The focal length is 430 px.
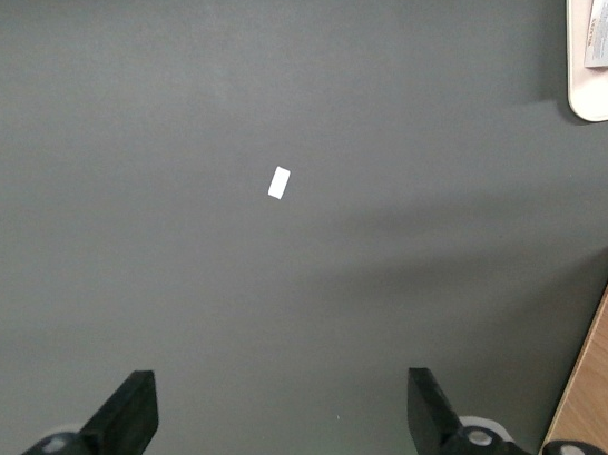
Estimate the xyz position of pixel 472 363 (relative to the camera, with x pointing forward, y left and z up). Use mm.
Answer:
(598, -237, -191)

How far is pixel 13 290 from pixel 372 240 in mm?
497

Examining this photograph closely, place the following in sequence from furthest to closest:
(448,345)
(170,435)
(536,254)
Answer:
1. (170,435)
2. (448,345)
3. (536,254)

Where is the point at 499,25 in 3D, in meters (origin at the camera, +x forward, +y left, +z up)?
(0.491, -0.224, 0.232)

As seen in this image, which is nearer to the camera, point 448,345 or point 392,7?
point 392,7

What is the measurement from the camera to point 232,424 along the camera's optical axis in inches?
25.18

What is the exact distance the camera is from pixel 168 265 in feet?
1.906

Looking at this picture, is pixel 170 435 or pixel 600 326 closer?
pixel 600 326

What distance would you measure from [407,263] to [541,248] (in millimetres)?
175

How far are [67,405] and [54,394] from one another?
1.01 inches

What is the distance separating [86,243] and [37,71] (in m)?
0.217

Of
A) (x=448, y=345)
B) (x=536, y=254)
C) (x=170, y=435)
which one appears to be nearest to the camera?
(x=536, y=254)

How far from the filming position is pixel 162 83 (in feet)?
1.715

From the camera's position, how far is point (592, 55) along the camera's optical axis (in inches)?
19.12

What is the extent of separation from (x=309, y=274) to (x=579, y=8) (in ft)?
1.455

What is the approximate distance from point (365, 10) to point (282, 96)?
0.442 feet

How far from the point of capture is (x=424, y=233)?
555 millimetres

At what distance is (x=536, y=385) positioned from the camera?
1.979 ft

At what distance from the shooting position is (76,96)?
0.530 meters

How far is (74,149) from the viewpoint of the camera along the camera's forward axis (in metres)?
0.547

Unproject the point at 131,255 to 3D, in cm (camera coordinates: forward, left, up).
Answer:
(57.9, 23.0, -3.8)

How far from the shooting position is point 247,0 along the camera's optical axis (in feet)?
1.626

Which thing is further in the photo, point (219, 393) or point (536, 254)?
point (219, 393)
